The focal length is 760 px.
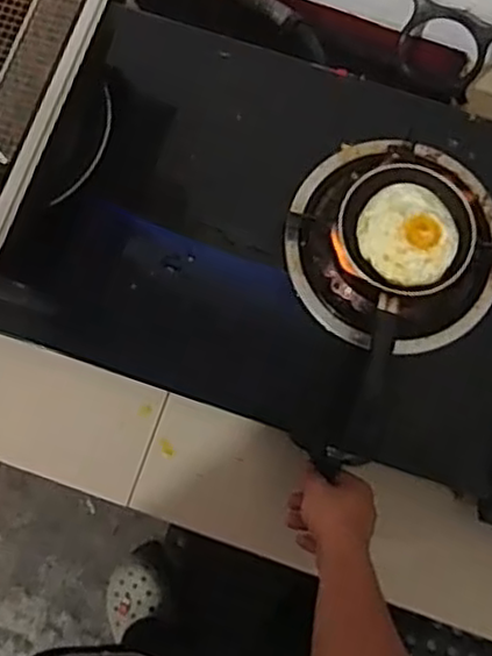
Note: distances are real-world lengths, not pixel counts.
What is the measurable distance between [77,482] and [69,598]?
0.635 m

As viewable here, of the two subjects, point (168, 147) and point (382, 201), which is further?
point (168, 147)

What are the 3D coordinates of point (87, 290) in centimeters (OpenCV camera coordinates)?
(-15.4, -3.7, 73.8)

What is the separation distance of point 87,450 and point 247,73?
1.427 feet

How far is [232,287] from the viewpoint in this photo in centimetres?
73.1

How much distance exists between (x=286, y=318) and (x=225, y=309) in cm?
6.0

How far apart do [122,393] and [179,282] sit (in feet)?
0.483

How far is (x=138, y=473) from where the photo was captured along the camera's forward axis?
79.0 centimetres

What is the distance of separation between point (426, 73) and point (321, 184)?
0.222 meters

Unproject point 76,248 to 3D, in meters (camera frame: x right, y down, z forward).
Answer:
(-0.167, -0.079, 0.745)

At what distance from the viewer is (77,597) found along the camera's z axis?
4.416ft

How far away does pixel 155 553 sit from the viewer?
1348 mm

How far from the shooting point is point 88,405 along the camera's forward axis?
812mm

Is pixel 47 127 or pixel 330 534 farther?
pixel 330 534

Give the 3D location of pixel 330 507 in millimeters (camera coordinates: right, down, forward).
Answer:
(72, 150, 658)

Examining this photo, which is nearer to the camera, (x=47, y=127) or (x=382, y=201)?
(x=47, y=127)

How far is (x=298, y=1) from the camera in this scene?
883mm

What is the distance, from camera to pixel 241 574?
3.263ft

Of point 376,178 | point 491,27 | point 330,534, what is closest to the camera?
point 330,534

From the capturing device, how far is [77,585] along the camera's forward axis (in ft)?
4.428

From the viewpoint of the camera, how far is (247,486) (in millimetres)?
776

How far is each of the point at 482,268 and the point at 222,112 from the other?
0.316 m

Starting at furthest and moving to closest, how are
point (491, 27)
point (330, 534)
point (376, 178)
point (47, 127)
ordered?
point (491, 27) > point (376, 178) > point (330, 534) > point (47, 127)
